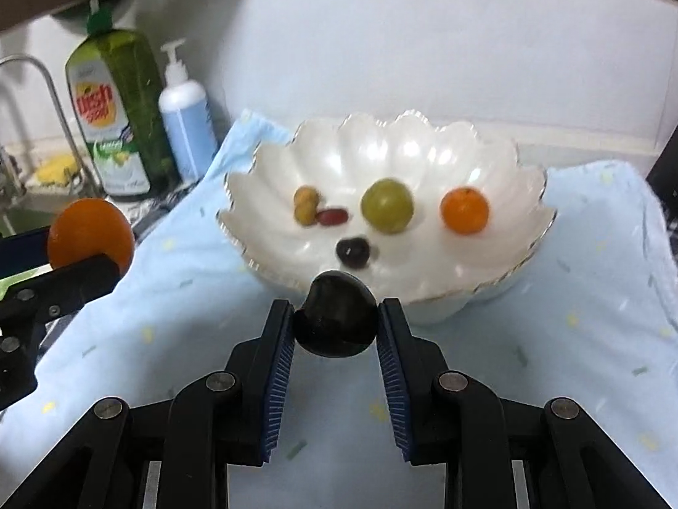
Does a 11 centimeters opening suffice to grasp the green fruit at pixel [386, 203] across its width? yes
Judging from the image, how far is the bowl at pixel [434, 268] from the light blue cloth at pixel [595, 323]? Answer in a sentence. In the real scene, the bowl at pixel [434, 268] and the light blue cloth at pixel [595, 323] are separated by 14.8 centimeters, point to point.
